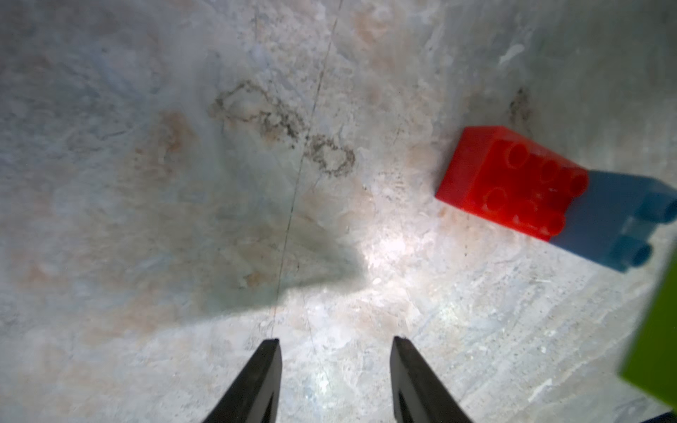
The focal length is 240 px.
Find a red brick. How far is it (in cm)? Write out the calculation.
Position in the image: (513, 183)
Edge pixels: (454, 156), (568, 205)
Span in pixels = sqrt((568 - 454)^2 + (205 - 156)^2) = 124 px
Actual span: about 4.9 cm
Depth = focal length * actual span / span in pixels = 240 * 4.9 / 124 = 9.5 cm
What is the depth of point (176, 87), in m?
0.08
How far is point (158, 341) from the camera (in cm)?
10.8
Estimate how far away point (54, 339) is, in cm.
10.0
